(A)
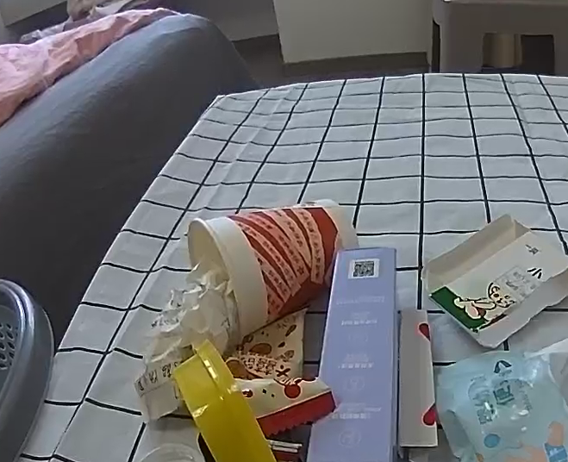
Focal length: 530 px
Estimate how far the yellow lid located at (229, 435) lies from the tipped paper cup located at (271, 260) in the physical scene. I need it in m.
approx. 0.11 m
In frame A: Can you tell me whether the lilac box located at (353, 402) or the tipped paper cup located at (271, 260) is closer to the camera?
the lilac box
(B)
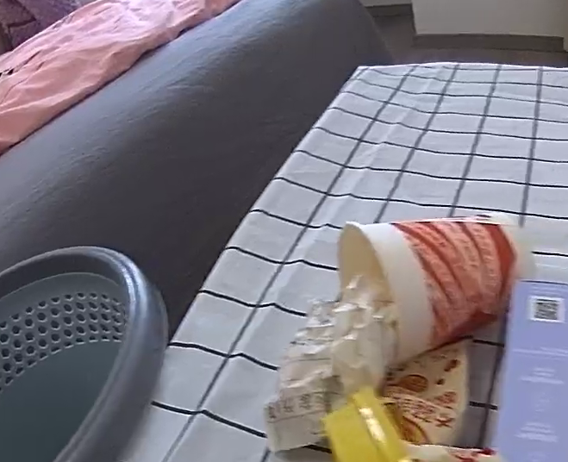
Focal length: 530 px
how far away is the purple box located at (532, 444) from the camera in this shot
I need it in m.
approx. 0.16 m
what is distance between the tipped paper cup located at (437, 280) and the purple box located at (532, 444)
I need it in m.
approx. 0.08 m
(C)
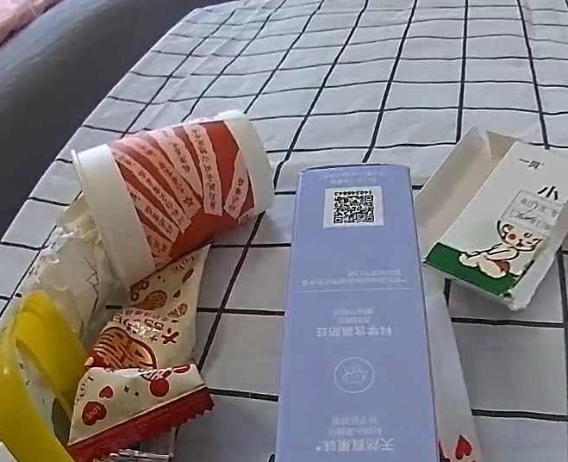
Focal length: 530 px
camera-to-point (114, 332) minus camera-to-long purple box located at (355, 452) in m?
approx. 0.10 m
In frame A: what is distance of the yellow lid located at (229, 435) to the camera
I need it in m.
approx. 0.17 m
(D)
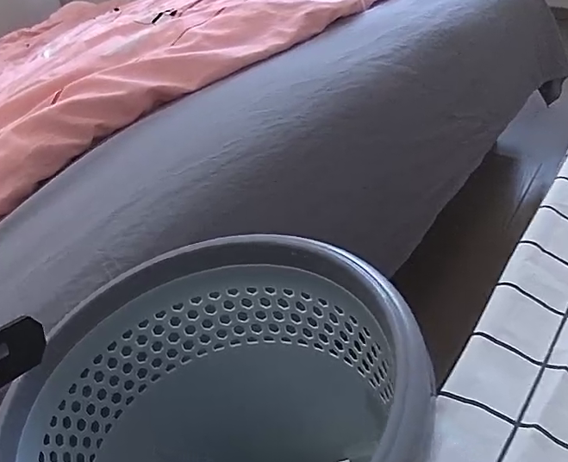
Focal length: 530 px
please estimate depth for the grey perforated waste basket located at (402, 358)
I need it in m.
approx. 0.24 m
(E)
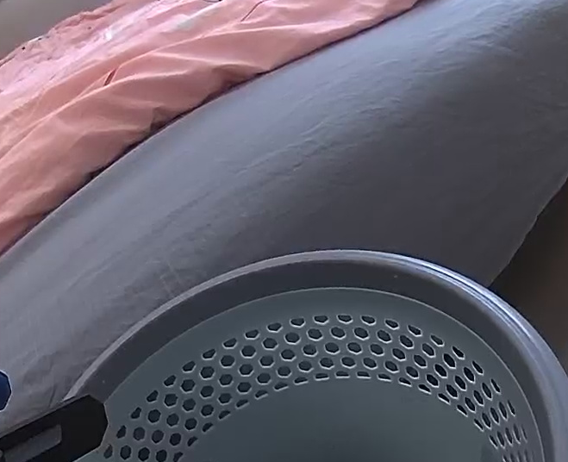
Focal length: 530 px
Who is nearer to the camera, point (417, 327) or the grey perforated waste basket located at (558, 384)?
the grey perforated waste basket located at (558, 384)
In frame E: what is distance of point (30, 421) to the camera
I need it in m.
approx. 0.14 m
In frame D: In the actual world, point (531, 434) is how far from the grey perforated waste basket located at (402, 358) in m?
approx. 0.07 m
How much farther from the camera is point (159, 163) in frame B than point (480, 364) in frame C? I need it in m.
0.48 m
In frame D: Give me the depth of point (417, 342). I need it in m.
approx. 0.25 m
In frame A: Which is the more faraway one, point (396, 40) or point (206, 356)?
point (396, 40)
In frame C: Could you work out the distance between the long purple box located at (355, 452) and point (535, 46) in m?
approx. 0.35 m
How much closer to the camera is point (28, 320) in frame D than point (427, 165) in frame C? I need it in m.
0.09 m
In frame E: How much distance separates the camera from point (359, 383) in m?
approx. 0.32 m
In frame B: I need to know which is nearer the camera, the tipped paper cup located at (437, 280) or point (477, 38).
the tipped paper cup located at (437, 280)
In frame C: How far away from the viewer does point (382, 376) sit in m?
approx. 0.10 m
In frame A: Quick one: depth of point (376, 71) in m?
approx. 1.98 m
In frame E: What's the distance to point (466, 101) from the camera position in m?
approx. 0.50 m
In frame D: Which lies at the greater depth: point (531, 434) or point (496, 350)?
point (496, 350)
